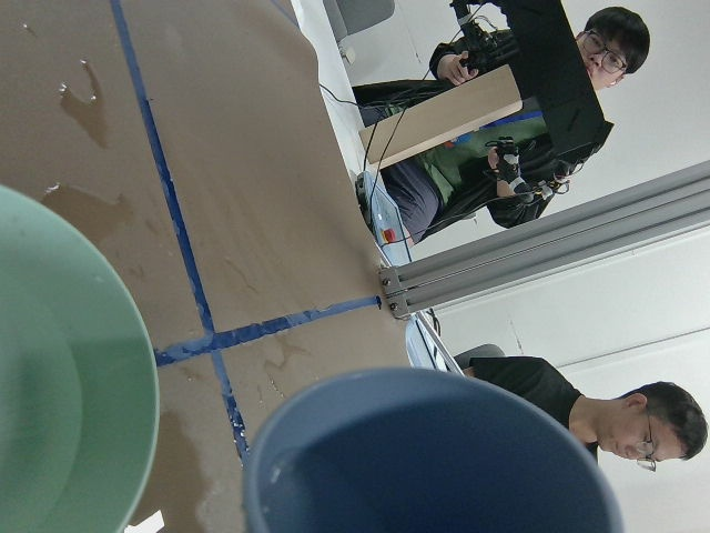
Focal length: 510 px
Q: Which object lies further away from the lens, pixel (202,456) or pixel (538,20)?
A. pixel (538,20)
B. pixel (202,456)
A: A
Q: Compare pixel (660,180) with pixel (48,382): which one is closer to the camera?
A. pixel (48,382)
B. pixel (660,180)
A: A
Q: Pixel (241,472): less than 12 cm from camera?
A. No
B. Yes
A: A
Q: Which of pixel (595,339) and pixel (291,130) is at the greater distance from the camera?
A. pixel (291,130)
B. pixel (595,339)
A: B
Q: What's the straight distance from pixel (291,130) over to pixel (202,456)?
A. 37.2 cm
B. 78.6 cm
C. 54.0 cm
A: A
Q: Quick check: how far is pixel (595,339) from pixel (241,472)?
A. 114.9 cm
B. 240.5 cm
A: B
